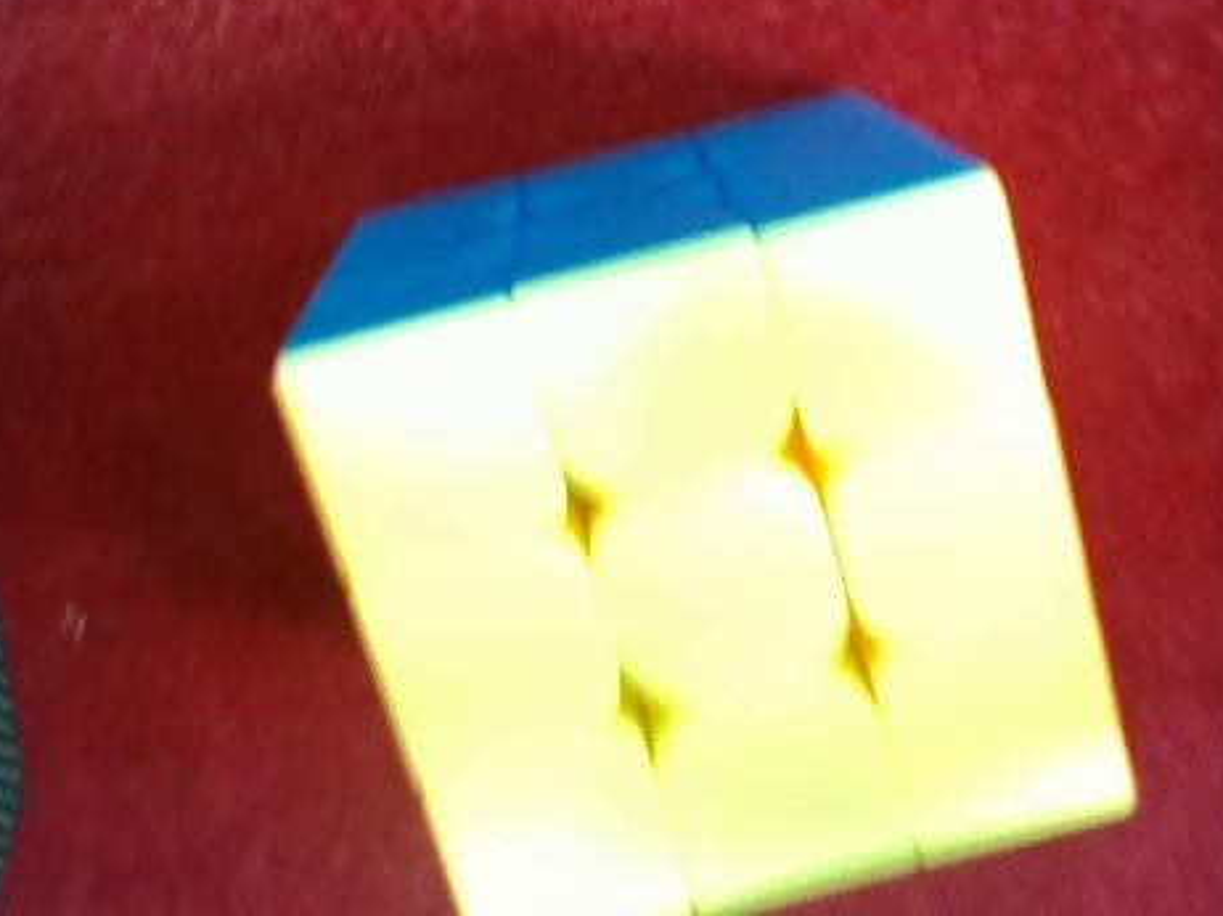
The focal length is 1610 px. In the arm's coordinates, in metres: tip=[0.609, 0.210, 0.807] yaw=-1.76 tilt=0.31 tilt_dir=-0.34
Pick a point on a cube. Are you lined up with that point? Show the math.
Cube: pixel (673, 427)
Where the gripper would land: (668, 636)
Offset right in the picture ≈ 0.001 m
Offset up in the picture ≈ 0.016 m
Picture right, in the arm's axes = (cos(yaw), sin(yaw)) = (cos(-1.76), sin(-1.76)) = (-0.188, -0.982)
Picture up, in the arm's axes = (-sin(yaw), cos(yaw)) = (0.982, -0.188)
Move = offset right × picture right + offset up × picture up = 0.001 × (-0.188, -0.982) + 0.016 × (0.982, -0.188) = (0.016, -0.004) m
Goal = tip + move = (0.609, 0.210) + (0.016, -0.004) = (0.625, 0.206) m
Distance to move = √(0.016² + (-0.004)²) = 0.016 m
Lined up (within 0.02 m)? 0.016 < 0.02, so yes
